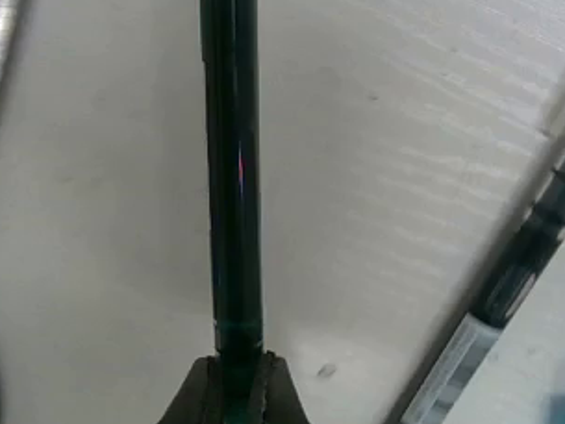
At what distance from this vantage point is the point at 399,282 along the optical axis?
161 mm

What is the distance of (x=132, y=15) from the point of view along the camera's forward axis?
0.15 metres

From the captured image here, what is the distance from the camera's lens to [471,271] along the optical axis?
0.520 feet

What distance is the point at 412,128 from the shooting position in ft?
0.50

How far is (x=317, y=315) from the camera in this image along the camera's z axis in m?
0.17

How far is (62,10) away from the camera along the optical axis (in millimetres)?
153

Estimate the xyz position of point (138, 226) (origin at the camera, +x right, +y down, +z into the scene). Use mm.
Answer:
(-33, 4, 165)

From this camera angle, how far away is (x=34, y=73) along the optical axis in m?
0.16

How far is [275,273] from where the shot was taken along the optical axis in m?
0.16

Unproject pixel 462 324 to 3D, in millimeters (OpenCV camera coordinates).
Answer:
(38, 24, 156)

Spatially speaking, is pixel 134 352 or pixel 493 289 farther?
pixel 134 352

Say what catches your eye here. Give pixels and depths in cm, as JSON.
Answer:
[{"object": "slim dark pen", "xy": [228, 108], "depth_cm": 12.3}]

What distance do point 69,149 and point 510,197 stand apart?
0.311ft

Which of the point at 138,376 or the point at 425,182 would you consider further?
the point at 138,376

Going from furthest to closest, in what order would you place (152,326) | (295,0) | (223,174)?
(152,326) → (295,0) → (223,174)

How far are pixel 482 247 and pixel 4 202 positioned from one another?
0.352 feet
